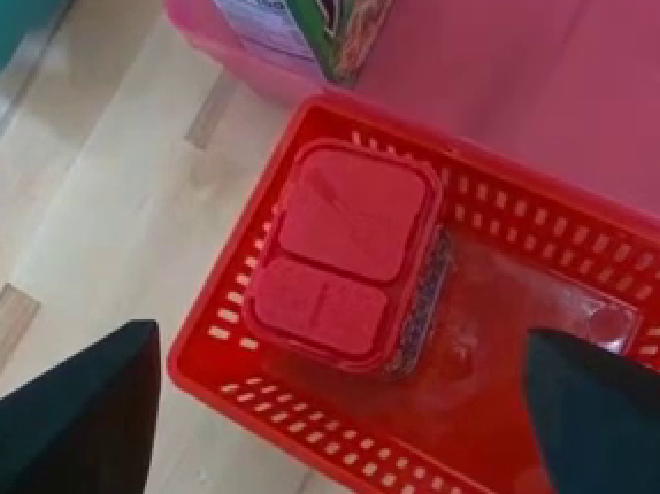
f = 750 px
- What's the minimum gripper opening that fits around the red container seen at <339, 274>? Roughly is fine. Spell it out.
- Five centimetres
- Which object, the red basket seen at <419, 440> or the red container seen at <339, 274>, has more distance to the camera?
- The red basket
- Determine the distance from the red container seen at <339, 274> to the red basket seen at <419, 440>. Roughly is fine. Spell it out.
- Ten centimetres
